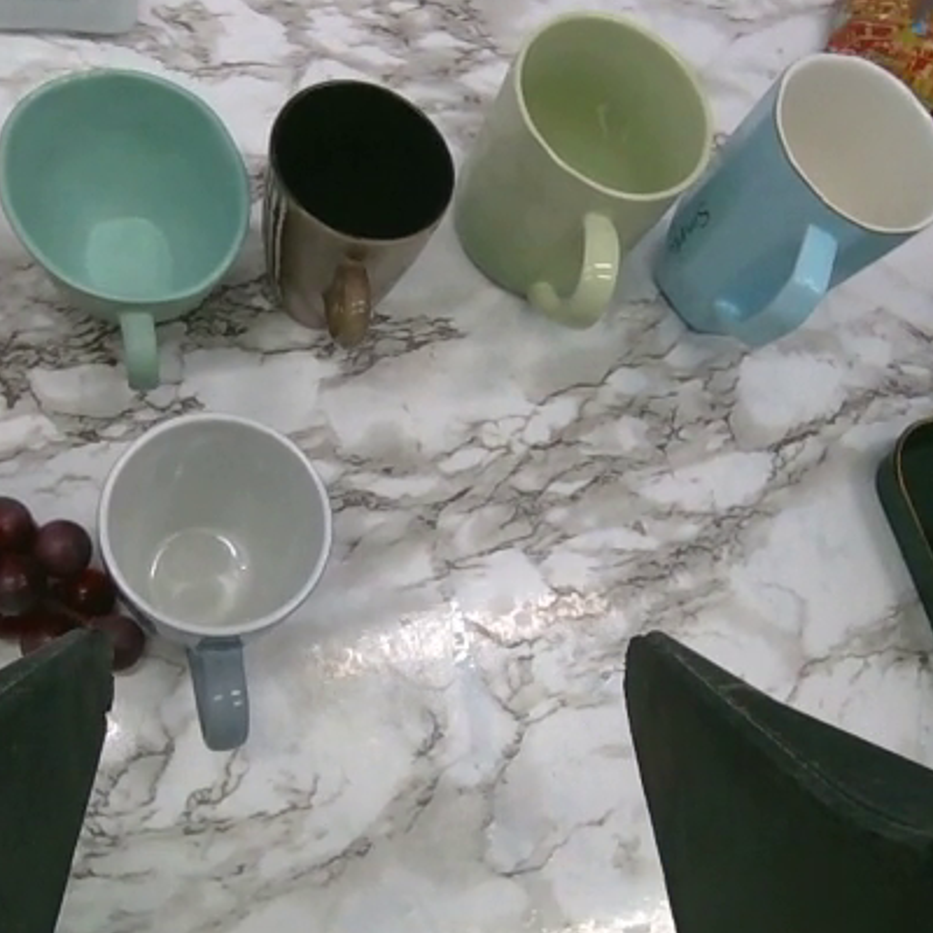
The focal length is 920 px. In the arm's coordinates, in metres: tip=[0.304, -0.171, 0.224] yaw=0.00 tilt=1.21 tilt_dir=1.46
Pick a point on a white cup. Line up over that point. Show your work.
White cup: pixel (215, 514)
Going straight down, the gripper lands at: (234, 761)
Error right in the picture: about -0.014 m
Error up in the picture: about 0.087 m
Picture right, in the arm's axes = (cos(yaw), sin(yaw)) = (cos(0.00), sin(0.00)) = (1.000, 0.000)
Picture up, in the arm's axes = (-sin(yaw), cos(yaw)) = (0.000, 1.000)
Move = error right * picture right + error up * picture up = -0.014 * (1.000, 0.000) + 0.087 * (0.000, 1.000) = (-0.014, 0.087) m
New position = tip + move = (0.304, -0.171) + (-0.014, 0.087) = (0.290, -0.084) m
Distance to move = sqrt((-0.014)^2 + 0.087^2) = 0.088 m
Lined up to begin with (within 0.02 m)? 0.088 >= 0.02, so no
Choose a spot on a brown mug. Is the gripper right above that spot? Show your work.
Brown mug: pixel (360, 178)
Going straight down, the gripper lands at: (234, 761)
Error right in the picture: about 0.031 m
Error up in the picture: about 0.221 m
Picture right, in the arm's axes = (cos(yaw), sin(yaw)) = (cos(0.00), sin(0.00)) = (1.000, 0.000)
Picture up, in the arm's axes = (-sin(yaw), cos(yaw)) = (0.000, 1.000)
Move = error right * picture right + error up * picture up = 0.031 * (1.000, 0.000) + 0.221 * (0.000, 1.000) = (0.031, 0.221) m
New position = tip + move = (0.304, -0.171) + (0.031, 0.221) = (0.335, 0.050) m
Distance to move = sqrt(0.031^2 + 0.221^2) = 0.223 m
Lined up (within 0.02 m)? 0.223 >= 0.02, so no
